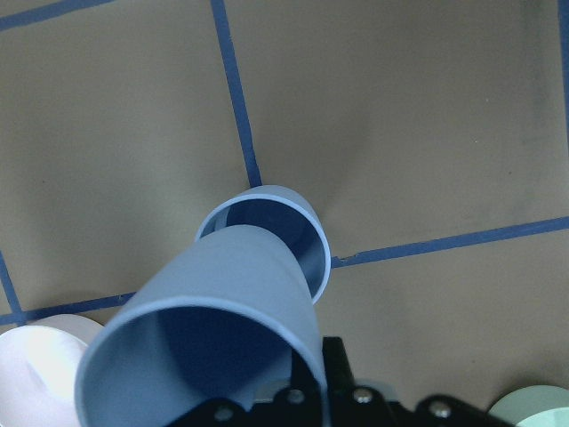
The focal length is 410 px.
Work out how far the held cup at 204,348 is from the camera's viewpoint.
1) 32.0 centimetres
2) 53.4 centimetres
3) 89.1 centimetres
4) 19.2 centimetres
4)
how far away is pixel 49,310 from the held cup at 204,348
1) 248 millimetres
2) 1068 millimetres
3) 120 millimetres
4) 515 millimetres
1)
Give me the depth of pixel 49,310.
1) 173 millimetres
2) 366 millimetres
2)
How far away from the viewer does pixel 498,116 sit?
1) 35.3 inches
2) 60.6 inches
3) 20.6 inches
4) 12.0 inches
4)
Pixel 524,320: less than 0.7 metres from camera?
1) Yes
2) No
1)
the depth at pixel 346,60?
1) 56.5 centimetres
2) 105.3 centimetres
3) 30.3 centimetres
3)
